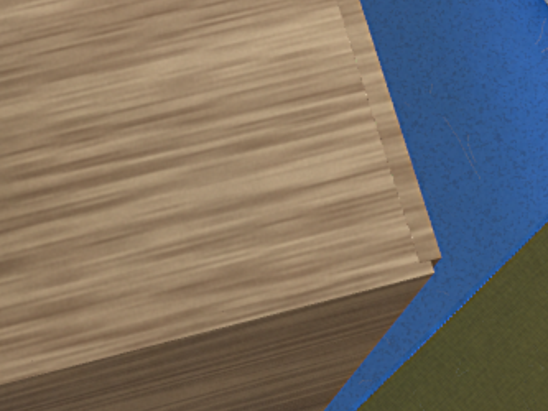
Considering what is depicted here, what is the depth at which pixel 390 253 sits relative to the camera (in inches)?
19.72

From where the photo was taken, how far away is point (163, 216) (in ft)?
1.629

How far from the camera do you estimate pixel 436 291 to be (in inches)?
28.85

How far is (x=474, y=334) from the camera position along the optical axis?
1.427 m

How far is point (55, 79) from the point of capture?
1.653 feet

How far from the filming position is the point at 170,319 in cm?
48.9

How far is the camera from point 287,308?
0.493 m

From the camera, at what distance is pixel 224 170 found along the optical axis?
502 mm
